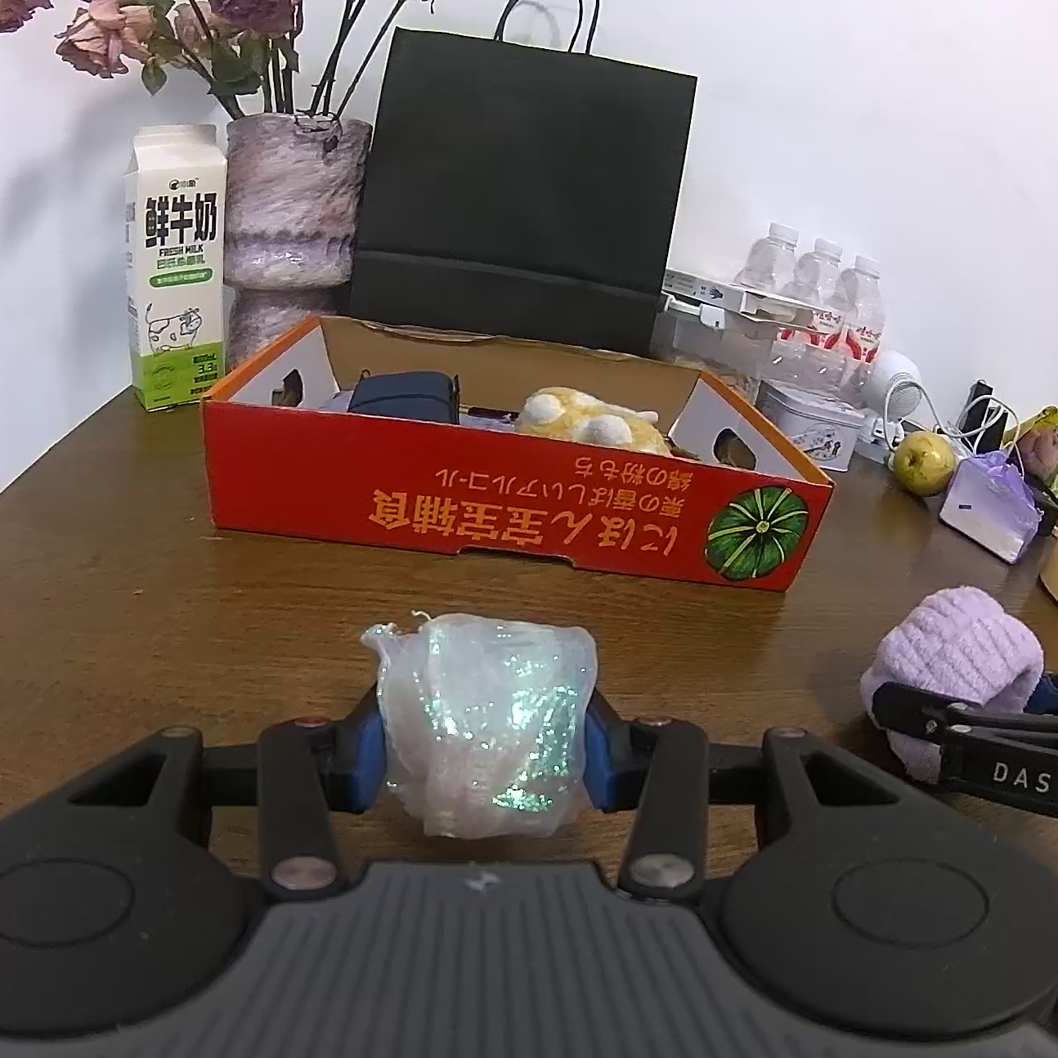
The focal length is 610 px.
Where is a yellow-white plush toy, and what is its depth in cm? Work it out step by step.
Pixel: (571, 414)
Edge pixels: (522, 407), (655, 427)
Size in the image = √((655 − 522)² + (427 − 407)²) = 134 px
Actual size ≈ 8.0 cm
Depth = focal length × actual size / size in the image = 610 × 8.0 / 134 = 36.4 cm
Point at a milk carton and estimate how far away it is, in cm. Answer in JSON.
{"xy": [177, 168], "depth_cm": 34.6}
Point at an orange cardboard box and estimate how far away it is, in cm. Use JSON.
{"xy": [290, 467], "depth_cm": 27.8}
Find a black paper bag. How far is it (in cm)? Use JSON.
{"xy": [522, 175], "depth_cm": 41.8}
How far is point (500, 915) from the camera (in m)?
0.053
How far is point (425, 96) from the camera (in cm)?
38.2
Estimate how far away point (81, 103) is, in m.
0.405
